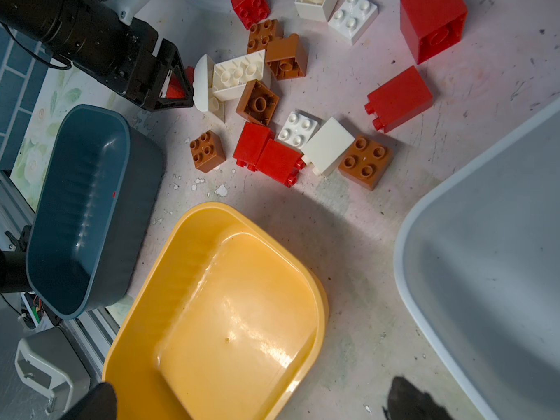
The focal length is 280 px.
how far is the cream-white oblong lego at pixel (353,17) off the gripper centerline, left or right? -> I'd say 10.4 cm right.
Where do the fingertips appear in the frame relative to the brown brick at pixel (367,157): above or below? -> The fingertips appear below the brown brick at pixel (367,157) in the frame.
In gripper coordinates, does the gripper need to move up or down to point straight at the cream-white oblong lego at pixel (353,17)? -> For pointing at the cream-white oblong lego at pixel (353,17), the required vertical shift in the gripper frame is up.
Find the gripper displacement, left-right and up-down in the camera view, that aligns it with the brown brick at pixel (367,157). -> Move 10.4 cm right and 3.6 cm up to align with the brown brick at pixel (367,157).
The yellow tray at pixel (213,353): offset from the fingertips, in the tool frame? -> The fingertips will meet the yellow tray at pixel (213,353) after a gripper-frame move of 3.3 cm left, 15.9 cm down and 15.6 cm forward.
